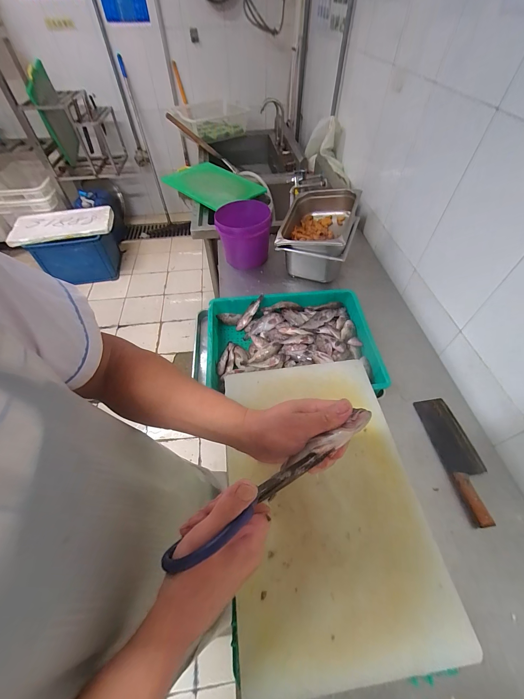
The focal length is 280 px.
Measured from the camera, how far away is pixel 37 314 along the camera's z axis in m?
0.289

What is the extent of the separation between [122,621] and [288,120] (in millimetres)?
2841

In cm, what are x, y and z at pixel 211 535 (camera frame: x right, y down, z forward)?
(-4.5, 16.6, 24.9)

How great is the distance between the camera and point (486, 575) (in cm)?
60.1

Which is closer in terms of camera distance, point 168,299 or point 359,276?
point 359,276

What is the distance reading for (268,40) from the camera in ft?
5.801

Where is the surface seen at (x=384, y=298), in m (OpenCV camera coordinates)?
(0.475, -0.199, 1.080)

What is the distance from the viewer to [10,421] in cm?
21.1

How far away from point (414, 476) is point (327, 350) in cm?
40.2

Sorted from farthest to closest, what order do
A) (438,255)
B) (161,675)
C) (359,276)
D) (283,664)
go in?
(359,276) > (438,255) > (283,664) > (161,675)

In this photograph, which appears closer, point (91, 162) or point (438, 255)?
point (438, 255)

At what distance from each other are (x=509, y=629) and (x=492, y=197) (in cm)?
101.1

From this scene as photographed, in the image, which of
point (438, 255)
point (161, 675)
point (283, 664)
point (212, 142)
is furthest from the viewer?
point (212, 142)

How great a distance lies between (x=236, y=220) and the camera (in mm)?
1113

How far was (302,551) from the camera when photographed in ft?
1.752

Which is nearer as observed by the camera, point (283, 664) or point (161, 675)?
point (161, 675)

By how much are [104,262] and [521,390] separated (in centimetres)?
259.4

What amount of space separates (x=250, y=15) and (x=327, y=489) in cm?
252.4

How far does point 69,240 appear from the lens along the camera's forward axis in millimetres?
2077

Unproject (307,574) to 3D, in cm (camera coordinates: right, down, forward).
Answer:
(8.3, 41.2, 50.9)

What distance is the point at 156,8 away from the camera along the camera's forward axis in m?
1.743

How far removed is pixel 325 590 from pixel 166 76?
299.3cm

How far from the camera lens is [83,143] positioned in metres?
2.136
